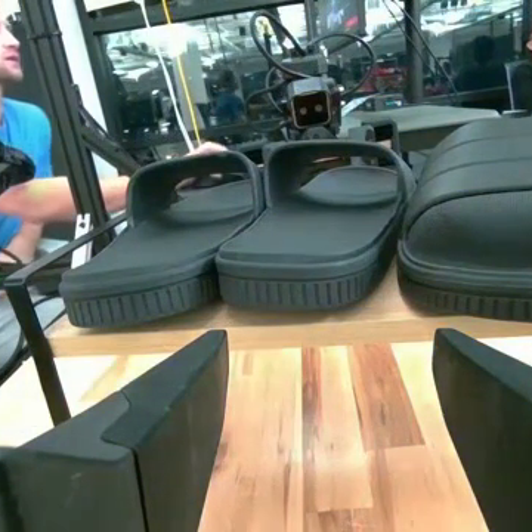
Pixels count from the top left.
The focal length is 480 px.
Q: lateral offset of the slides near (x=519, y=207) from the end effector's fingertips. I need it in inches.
4.1 inches to the right
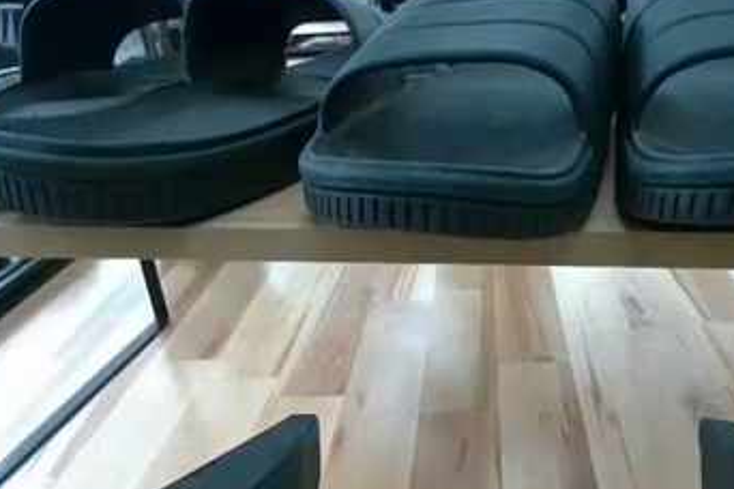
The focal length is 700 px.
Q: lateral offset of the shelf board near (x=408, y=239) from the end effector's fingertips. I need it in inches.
1.0 inches to the left
